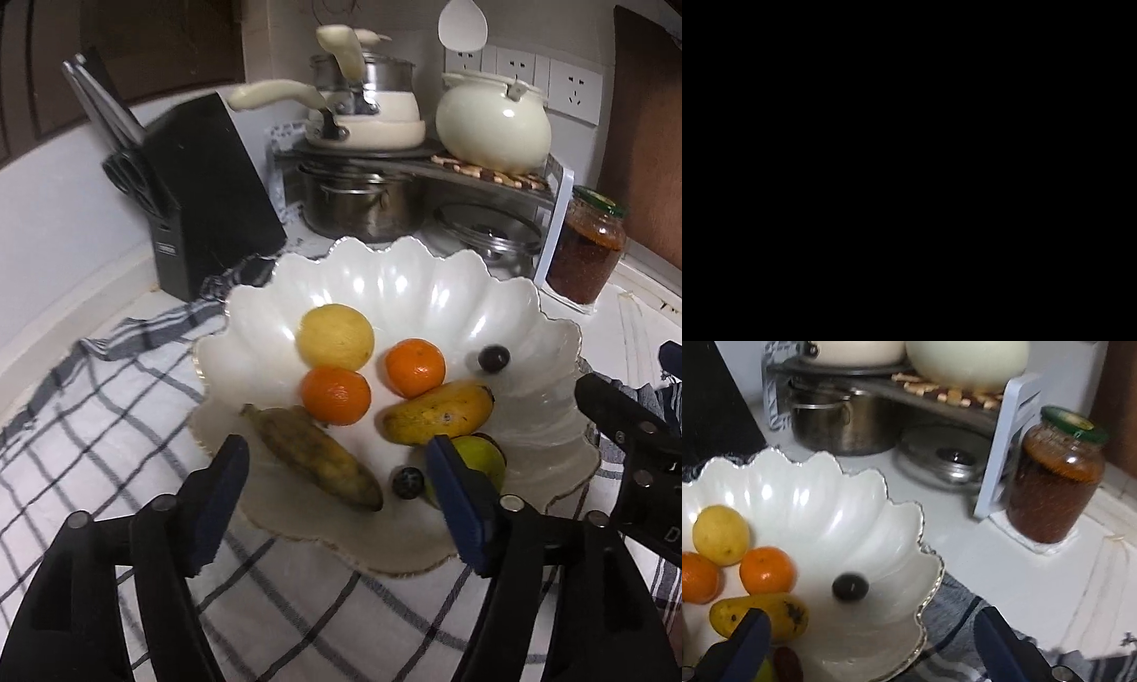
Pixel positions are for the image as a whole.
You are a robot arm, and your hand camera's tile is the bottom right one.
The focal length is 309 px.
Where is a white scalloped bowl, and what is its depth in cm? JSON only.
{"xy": [797, 488], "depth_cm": 31.5}
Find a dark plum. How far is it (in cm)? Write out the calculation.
Pixel: (850, 587)
Edges: (832, 588), (869, 588)
Apparent size = 869 - 832 = 37 px
Physical size ~ 3.2 cm
Distance from the camera = focal length * physical size / apparent size = 309 * 3.2 / 37 = 26.7 cm
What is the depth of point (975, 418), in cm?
29.0
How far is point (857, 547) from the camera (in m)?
0.288
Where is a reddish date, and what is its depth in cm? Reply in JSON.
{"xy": [788, 668], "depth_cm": 18.5}
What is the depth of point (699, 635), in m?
0.211
